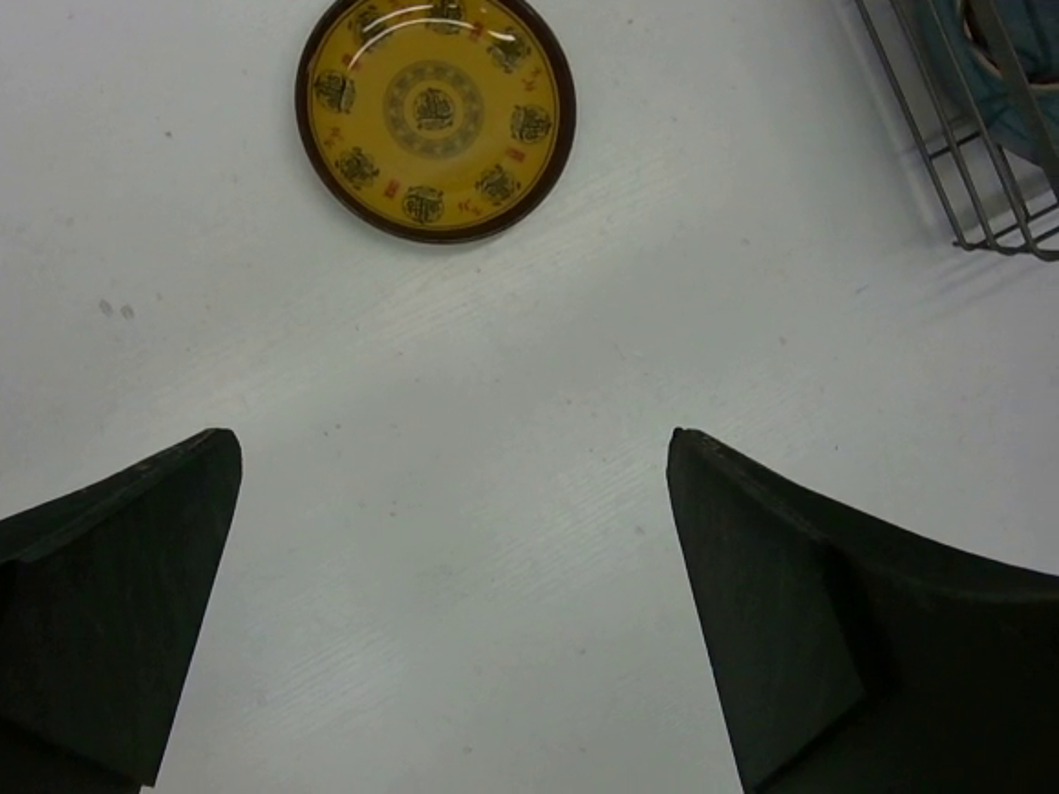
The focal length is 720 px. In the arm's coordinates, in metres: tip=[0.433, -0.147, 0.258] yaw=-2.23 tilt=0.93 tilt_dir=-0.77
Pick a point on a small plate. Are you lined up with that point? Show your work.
Small plate: pixel (434, 90)
Going straight down, the gripper lands at: (408, 411)
Gap right in the image ~ 0.015 m
Gap up in the image ~ 0.176 m
Image right, in the arm's axes = (cos(yaw), sin(yaw)) = (cos(-2.23), sin(-2.23)) = (-0.612, -0.790)
Image up, in the arm's axes = (-sin(yaw), cos(yaw)) = (0.790, -0.612)
Move = gap right * image right + gap up * image up = 0.015 * (-0.612, -0.790) + 0.176 * (0.790, -0.612) = (0.130, -0.120) m
Target = tip + move = (0.433, -0.147) + (0.130, -0.120) = (0.563, -0.267) m
Length of the move = sqrt(0.130**2 + (-0.120)**2) = 0.177 m
Lined up (within 0.02 m)? 0.177 >= 0.02, so no
